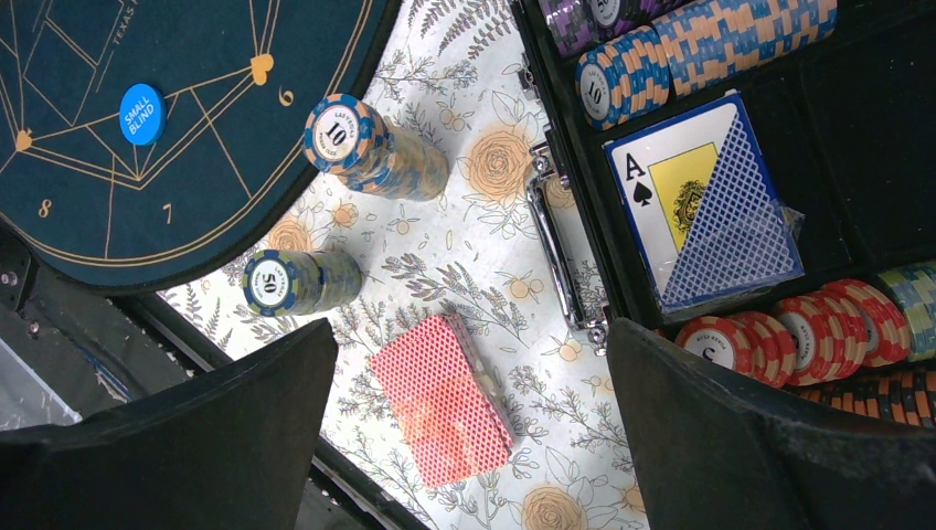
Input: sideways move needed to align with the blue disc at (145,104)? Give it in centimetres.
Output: 27.0 cm to the left
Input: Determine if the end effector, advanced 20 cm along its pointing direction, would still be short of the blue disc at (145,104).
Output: yes
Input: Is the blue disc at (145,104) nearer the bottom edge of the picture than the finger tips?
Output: no
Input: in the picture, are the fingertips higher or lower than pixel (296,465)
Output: higher
